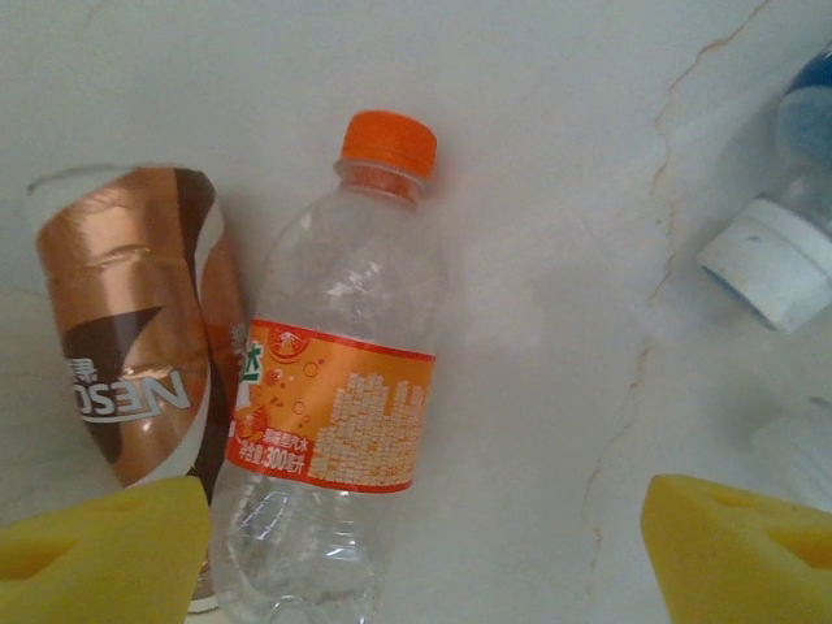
Placing cropped thumbnails of the orange-capped bottle @ (336, 403) and the brown-labelled bottle @ (130, 364) side by side in their original left-to-right order, which would be at the right end, the orange-capped bottle @ (336, 403) or the brown-labelled bottle @ (130, 364)?
Answer:
The orange-capped bottle
If the gripper drifted off the brown-labelled bottle @ (130, 364) and ended up over the orange-capped bottle @ (336, 403), which way did it drift, right or left?
Answer:
Right
